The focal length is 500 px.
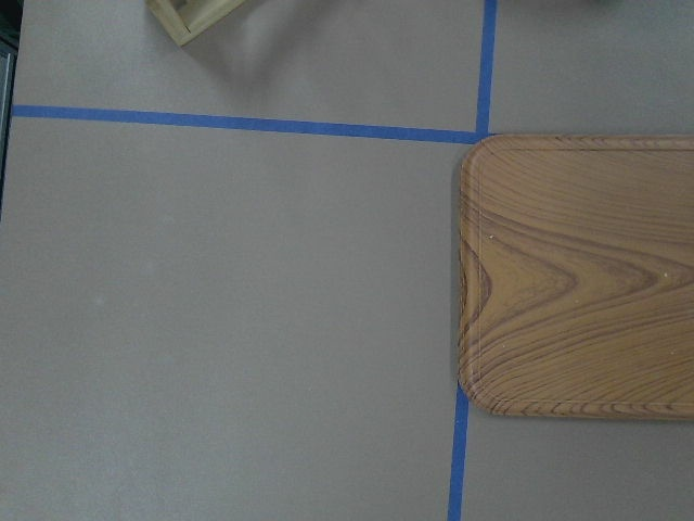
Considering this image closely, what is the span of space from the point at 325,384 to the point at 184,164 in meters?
0.21

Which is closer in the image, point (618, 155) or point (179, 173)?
point (618, 155)

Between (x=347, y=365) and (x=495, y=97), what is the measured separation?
0.805 feet

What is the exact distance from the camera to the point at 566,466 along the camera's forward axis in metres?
0.39

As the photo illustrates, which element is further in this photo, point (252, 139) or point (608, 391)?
point (252, 139)

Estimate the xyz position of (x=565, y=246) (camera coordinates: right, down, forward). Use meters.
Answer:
(0.166, -0.013, 0.385)

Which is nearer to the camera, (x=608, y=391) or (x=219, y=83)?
(x=608, y=391)

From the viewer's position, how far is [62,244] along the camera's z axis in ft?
1.38

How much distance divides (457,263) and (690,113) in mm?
218

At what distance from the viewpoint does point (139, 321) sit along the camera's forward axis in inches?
16.33

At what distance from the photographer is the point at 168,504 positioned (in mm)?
405

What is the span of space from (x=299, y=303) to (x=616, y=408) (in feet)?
0.83

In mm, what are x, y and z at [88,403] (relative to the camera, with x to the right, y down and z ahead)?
(-213, 115, 414)

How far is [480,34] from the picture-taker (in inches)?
16.11

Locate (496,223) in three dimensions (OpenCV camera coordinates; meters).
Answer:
(0.115, -0.031, 0.389)

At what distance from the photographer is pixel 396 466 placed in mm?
396

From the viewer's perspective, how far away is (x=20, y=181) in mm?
427

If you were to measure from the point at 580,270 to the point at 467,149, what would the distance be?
0.13 meters

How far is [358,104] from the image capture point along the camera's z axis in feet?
1.35

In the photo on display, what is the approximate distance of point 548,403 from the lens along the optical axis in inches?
14.94

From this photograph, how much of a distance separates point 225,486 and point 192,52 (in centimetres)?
35.8
